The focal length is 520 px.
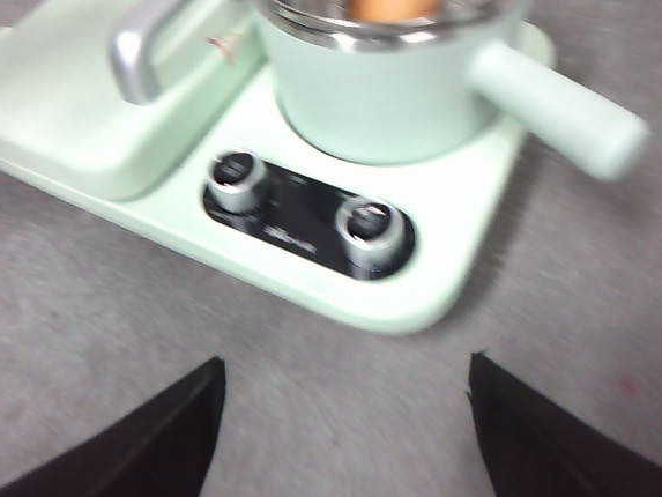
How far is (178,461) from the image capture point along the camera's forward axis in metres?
0.097

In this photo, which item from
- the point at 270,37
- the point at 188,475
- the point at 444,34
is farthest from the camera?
the point at 270,37

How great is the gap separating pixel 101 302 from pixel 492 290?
253mm

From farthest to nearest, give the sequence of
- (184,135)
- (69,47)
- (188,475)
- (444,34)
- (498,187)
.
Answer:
(69,47), (184,135), (498,187), (444,34), (188,475)

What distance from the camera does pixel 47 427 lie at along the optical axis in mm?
306

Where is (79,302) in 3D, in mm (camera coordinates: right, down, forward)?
(-166, 35, 349)

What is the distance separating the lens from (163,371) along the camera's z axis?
317 mm

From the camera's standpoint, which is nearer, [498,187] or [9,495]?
[9,495]

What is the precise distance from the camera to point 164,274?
354 millimetres

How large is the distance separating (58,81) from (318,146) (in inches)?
6.65

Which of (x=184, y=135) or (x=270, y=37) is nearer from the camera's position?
(x=270, y=37)

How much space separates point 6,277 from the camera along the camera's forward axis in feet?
1.202

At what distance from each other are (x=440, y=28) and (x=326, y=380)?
197 mm

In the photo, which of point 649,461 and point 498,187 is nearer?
point 649,461

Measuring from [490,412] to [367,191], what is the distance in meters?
0.212

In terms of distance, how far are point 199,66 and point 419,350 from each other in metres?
0.221

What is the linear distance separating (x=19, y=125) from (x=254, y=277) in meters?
0.172

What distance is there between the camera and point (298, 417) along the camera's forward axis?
0.293 meters

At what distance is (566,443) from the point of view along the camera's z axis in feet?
0.263

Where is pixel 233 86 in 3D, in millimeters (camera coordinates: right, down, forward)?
(-65, -109, 351)

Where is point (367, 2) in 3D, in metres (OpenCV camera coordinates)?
(0.020, -0.132, 0.280)

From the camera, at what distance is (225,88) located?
0.345 m

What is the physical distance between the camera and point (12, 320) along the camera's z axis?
1.141 feet
